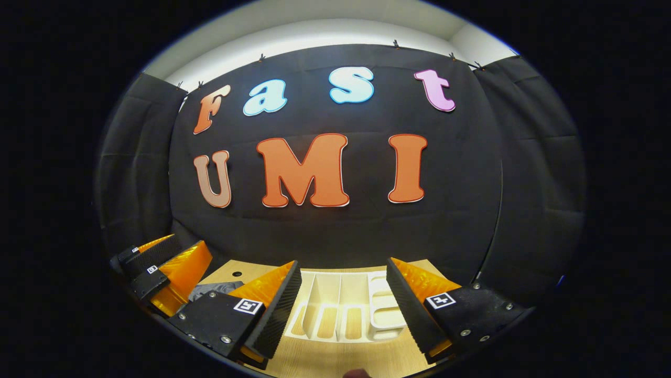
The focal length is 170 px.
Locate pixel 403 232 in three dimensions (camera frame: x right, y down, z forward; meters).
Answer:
(0.280, 0.186, 0.650)

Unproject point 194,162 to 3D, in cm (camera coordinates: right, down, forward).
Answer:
(-76.8, -18.9, 64.6)

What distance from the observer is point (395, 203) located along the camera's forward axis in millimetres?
623

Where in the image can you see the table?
(319, 357)

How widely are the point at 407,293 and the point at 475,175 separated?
0.78 metres

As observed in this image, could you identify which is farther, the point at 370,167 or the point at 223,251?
the point at 223,251

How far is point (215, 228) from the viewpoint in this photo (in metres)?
0.72

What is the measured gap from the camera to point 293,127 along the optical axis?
23.04 inches

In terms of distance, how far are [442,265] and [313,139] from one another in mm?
924

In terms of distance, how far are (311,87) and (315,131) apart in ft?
0.77

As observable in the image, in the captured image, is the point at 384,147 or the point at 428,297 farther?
the point at 384,147

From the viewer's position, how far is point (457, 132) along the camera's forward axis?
21.19 inches

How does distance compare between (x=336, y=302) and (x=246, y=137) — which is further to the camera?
(x=246, y=137)

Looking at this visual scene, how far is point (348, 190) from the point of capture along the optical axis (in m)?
0.62

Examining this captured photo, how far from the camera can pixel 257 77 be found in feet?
1.83

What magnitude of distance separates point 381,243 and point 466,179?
0.51 m

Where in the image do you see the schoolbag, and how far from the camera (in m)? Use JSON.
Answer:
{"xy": [220, 288], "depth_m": 0.435}

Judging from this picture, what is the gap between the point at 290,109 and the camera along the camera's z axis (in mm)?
573

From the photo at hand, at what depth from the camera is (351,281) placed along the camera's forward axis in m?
0.44
